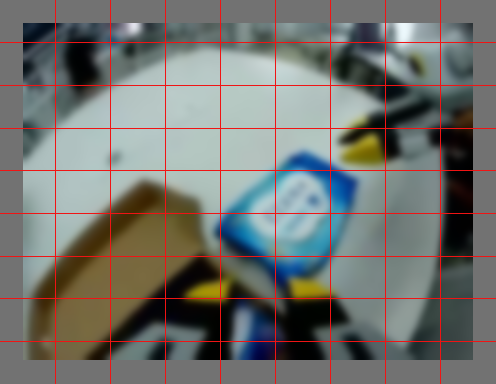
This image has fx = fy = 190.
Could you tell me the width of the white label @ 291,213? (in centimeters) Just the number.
6.1
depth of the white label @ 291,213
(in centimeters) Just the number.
22.0
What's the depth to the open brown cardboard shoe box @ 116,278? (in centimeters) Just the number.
16.8
